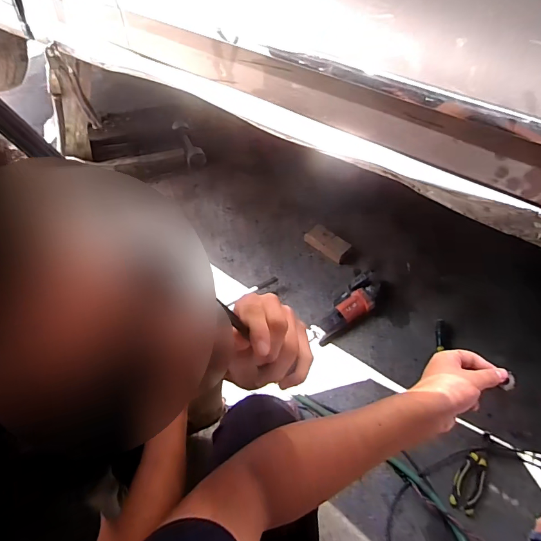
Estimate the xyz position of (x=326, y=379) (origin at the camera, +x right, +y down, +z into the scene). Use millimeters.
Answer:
(157, 305, 1083)

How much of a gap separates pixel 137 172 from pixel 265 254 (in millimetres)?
627

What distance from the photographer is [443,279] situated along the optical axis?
48.31 inches

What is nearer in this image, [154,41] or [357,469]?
[357,469]

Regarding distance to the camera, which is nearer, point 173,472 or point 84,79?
point 173,472

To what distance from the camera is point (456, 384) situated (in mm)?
469

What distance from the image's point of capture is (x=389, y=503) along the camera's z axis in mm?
905

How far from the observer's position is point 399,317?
115.1 cm

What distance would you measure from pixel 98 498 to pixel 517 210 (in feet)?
2.38

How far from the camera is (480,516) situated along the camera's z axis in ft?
2.83

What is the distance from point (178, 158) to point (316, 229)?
2.063ft

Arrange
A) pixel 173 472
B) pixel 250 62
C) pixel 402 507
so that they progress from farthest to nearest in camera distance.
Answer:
pixel 402 507, pixel 250 62, pixel 173 472

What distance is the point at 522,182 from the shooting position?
0.51 m

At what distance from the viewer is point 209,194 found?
1.55 metres

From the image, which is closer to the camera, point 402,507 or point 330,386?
point 402,507

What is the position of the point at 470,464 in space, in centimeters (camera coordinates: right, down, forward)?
(47.8, 46.3, 92.8)

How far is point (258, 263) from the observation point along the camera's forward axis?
1339mm

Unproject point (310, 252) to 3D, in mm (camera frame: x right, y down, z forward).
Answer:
(140, -62, 1351)

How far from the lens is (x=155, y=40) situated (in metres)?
0.78

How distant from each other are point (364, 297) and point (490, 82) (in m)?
0.76

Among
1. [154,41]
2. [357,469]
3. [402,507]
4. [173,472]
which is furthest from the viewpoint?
[402,507]

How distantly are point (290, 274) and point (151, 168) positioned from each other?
730 millimetres

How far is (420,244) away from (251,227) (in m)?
0.59
